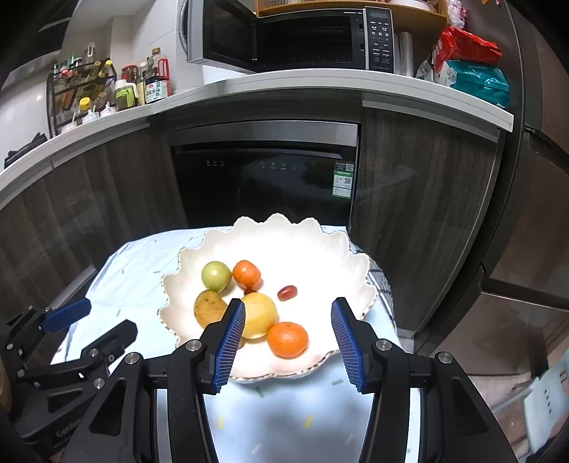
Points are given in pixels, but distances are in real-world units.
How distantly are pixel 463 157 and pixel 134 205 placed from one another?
35.30 inches

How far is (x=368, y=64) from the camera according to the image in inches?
16.43

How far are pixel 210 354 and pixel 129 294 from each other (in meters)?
0.359

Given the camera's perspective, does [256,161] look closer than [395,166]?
No

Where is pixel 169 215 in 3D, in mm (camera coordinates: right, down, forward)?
(-443, -114, 736)

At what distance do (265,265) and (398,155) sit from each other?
344 mm

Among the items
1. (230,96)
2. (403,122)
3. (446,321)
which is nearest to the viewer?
(403,122)

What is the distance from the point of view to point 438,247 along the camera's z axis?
0.452 m

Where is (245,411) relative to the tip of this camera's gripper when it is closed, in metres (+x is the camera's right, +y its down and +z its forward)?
(-0.048, 0.147, 0.060)

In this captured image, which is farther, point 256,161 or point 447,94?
point 256,161

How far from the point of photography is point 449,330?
17.49 inches

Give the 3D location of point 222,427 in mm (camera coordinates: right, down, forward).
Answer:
(-71, 197, 171)

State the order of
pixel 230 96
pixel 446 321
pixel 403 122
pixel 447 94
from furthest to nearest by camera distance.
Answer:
pixel 446 321
pixel 230 96
pixel 403 122
pixel 447 94

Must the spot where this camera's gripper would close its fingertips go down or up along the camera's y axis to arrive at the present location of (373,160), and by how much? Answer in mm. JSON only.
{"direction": "up", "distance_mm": 217}

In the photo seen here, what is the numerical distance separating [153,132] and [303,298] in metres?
0.691

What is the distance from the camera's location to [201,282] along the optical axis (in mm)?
320

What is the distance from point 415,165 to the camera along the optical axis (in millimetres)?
378

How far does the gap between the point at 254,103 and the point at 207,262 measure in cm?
37.4

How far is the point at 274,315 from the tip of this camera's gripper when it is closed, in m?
0.130

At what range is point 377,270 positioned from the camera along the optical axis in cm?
36.6

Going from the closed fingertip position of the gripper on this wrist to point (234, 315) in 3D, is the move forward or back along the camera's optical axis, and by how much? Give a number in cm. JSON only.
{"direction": "back", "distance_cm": 2.8}

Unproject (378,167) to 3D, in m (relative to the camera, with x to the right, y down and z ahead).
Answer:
(0.194, -0.166, 0.419)

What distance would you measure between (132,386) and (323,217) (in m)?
0.531

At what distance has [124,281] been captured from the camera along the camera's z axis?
0.341 metres

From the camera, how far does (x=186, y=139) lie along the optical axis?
1.835 feet

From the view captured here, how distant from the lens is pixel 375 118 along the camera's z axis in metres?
0.359

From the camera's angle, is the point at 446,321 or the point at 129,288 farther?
the point at 446,321
